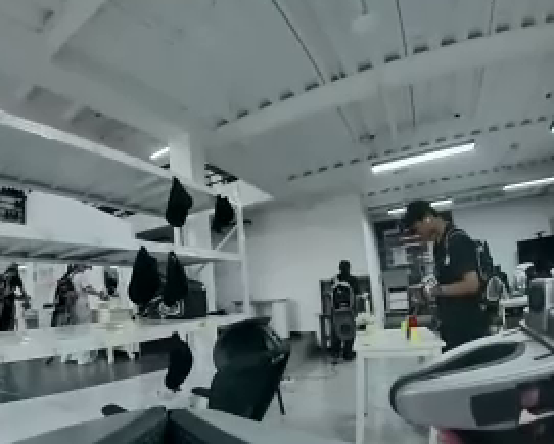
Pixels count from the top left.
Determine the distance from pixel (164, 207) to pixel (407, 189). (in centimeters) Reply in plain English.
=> Roughly 504 cm in a straight line.
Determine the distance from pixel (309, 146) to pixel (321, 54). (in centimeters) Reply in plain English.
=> Roughly 164 cm in a straight line.
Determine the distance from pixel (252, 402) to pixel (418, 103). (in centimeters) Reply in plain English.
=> Roughly 327 cm in a straight line.
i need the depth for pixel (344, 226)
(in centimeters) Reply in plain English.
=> About 571 cm.
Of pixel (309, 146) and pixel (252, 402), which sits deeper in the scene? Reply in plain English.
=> Pixel (309, 146) is the farther one.
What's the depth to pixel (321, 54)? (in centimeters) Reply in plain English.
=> Depth: 237 cm.
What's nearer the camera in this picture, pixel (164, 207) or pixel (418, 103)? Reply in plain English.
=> Pretty sure it's pixel (164, 207).
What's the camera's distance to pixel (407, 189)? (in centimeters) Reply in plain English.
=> It's roughly 600 cm from the lens.
